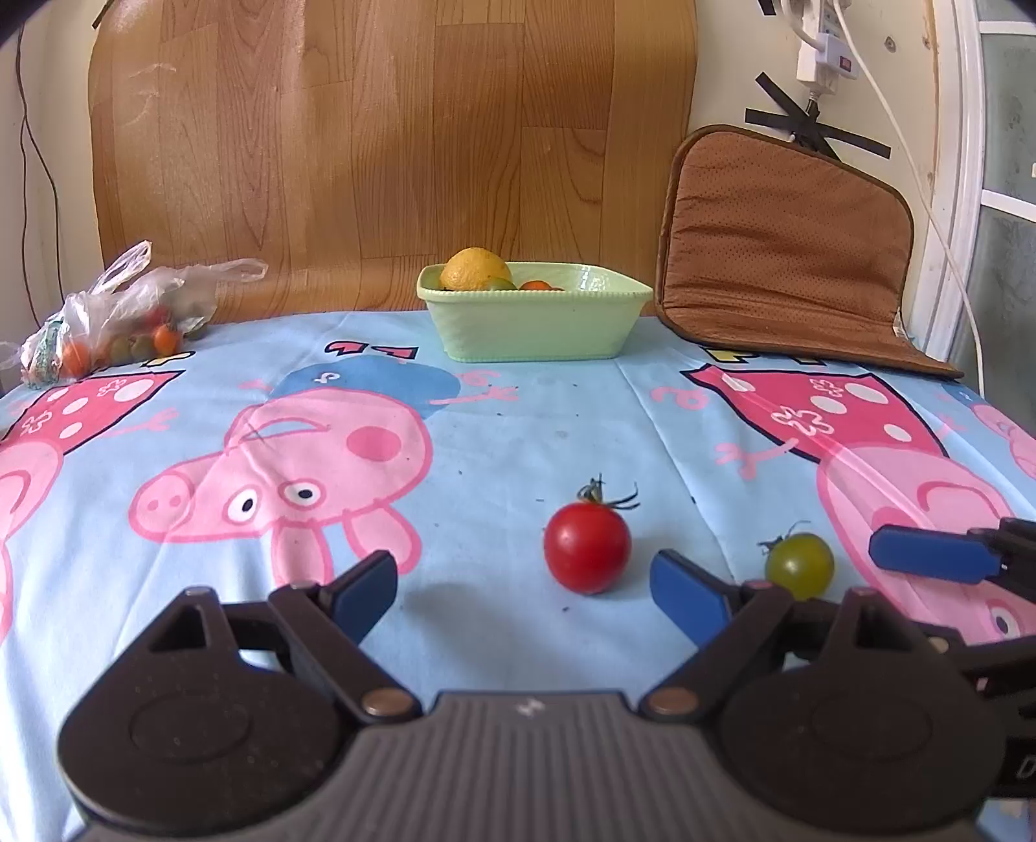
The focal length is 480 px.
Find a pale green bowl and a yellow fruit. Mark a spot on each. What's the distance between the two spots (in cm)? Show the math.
Pale green bowl: at (588, 320), depth ~ 32.2 cm
Yellow fruit: at (469, 270), depth ~ 37.3 cm
Gap in the image plane ~ 10.5 cm
Depth gap = 37.3 - 32.2 = 5.1 cm
Total distance = sqrt(gap in the image plane**2 + depth gap**2) = sqrt(10.5**2 + 5.1**2) = 11.7 cm
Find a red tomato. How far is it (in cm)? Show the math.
Location: (588, 542)
Edges: (564, 586), (608, 503)
Size in pixels = sqrt((608 - 564)**2 + (586 - 503)**2) = 94 px
Real size ~ 3.1 cm
Depth = focal length * real size / size in pixels = 480 * 3.1 / 94 = 15.8 cm
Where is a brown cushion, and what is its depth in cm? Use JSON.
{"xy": [785, 249], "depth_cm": 47.2}
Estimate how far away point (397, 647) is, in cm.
13.7
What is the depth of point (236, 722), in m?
0.046
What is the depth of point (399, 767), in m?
0.044
